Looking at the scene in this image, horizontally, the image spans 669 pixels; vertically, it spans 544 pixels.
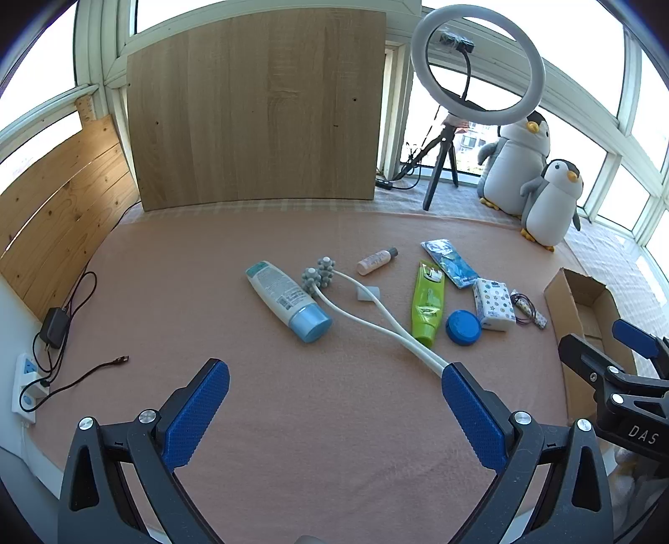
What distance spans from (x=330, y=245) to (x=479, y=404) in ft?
1.18

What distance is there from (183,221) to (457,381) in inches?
21.28

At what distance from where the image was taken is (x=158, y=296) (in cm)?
32.7

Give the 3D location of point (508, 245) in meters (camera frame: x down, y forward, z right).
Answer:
(-0.083, 0.443, 0.359)

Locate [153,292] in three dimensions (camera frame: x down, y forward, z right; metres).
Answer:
(0.011, 0.331, -0.286)

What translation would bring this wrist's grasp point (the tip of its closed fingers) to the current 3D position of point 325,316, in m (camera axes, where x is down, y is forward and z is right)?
(0.000, 0.163, -0.011)

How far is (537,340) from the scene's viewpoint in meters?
0.30

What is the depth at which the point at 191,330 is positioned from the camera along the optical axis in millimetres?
295

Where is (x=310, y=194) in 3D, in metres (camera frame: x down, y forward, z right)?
(-0.186, 0.501, -0.052)

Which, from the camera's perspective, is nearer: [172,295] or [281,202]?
[172,295]

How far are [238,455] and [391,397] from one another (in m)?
0.17

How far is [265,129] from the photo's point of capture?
40.9 centimetres

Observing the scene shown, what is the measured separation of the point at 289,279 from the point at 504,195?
543mm

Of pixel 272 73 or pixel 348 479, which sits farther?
pixel 272 73

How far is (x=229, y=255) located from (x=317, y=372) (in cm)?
24.1

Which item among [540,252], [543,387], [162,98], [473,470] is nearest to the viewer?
[473,470]

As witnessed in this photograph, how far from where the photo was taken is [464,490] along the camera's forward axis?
0.18 m

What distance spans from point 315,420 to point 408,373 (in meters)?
0.12

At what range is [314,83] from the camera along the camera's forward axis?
0.36 meters

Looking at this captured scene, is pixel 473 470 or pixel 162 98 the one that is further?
pixel 162 98

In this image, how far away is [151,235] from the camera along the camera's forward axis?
1.396ft

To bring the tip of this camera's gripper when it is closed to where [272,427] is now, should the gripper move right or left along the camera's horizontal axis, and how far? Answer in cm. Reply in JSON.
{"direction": "left", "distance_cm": 6.4}

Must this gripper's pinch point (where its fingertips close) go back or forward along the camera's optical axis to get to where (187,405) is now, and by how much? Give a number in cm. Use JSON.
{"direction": "back", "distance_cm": 6.1}

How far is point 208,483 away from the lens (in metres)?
0.18

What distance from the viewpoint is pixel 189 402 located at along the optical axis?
0.234 ft

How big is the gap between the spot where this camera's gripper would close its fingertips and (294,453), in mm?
157

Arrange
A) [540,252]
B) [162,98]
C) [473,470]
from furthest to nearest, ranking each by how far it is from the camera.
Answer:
1. [540,252]
2. [162,98]
3. [473,470]
